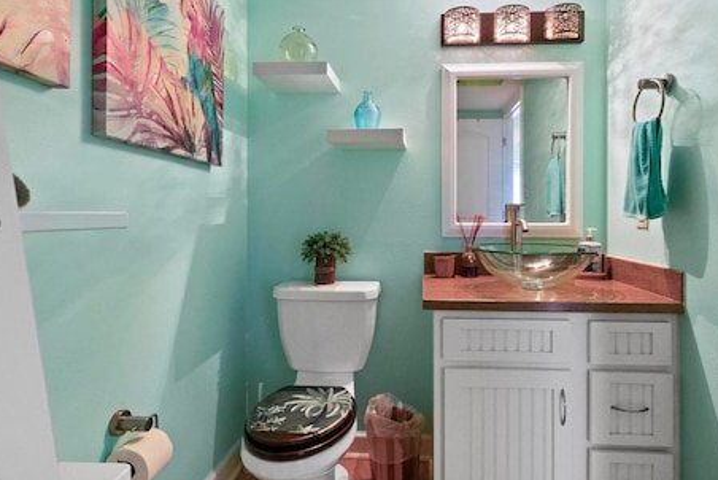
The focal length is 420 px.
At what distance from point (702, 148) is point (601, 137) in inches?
27.2

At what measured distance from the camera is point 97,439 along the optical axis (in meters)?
1.19

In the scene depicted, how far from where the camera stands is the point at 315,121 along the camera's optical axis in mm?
2042

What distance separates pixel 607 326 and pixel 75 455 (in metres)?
1.53

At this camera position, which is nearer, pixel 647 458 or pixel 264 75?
pixel 647 458

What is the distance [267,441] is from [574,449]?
3.26ft

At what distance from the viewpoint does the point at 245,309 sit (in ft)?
7.01

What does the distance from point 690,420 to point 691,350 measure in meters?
0.22

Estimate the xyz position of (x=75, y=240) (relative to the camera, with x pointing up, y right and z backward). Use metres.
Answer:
(0.00, -0.68, -1.10)

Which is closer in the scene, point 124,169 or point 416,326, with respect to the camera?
point 124,169

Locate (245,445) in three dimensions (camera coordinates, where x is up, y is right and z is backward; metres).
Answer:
(-0.63, -0.34, -1.41)

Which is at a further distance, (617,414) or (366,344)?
(366,344)

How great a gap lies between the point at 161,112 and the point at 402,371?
58.7 inches

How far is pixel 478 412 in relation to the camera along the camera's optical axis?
1.45 metres

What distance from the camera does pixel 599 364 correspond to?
4.51 feet

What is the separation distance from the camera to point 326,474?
4.98ft

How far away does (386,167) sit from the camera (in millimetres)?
2010

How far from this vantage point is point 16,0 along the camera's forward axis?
885mm

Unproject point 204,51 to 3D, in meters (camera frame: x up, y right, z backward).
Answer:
(0.71, -0.57, -1.60)

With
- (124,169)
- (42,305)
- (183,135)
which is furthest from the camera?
(183,135)

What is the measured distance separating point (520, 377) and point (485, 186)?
2.92 ft

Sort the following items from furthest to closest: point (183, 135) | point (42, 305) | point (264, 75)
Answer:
point (264, 75), point (183, 135), point (42, 305)

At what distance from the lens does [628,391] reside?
54.0 inches
